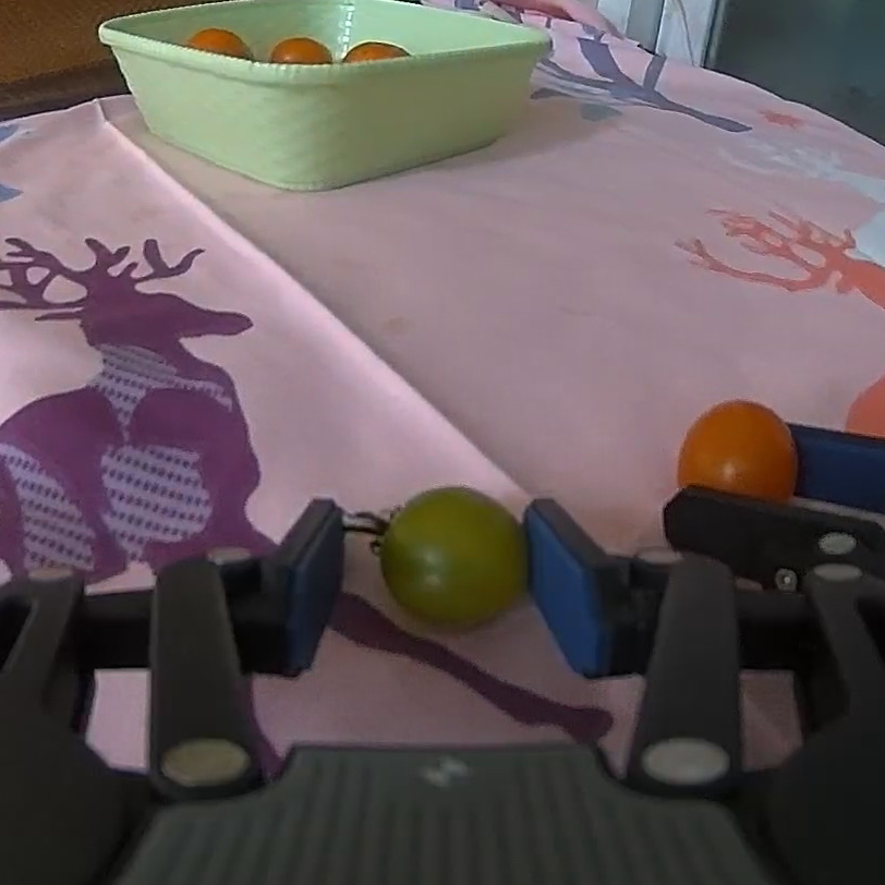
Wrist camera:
Measuring sideways from the orange fruit @ (x=737, y=449), which edge of the frame, left or right, could a ruler reach in the shortest distance?
right

From the camera's view, would pushing the orange fruit @ (x=737, y=449) on its right side make it slide toward the green tomato @ (x=452, y=553)?
yes

